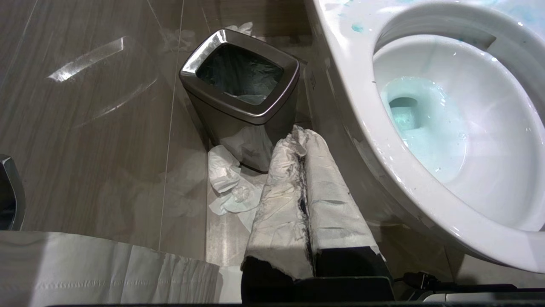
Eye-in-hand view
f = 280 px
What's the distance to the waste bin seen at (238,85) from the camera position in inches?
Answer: 28
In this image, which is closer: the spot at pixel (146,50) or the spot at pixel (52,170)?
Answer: spot at pixel (52,170)
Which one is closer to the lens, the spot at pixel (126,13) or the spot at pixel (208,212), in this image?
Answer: spot at pixel (126,13)
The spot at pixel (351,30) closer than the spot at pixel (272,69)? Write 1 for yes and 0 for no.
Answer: 1
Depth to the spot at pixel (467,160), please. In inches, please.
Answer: 20
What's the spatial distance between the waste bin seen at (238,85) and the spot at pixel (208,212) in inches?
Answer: 13
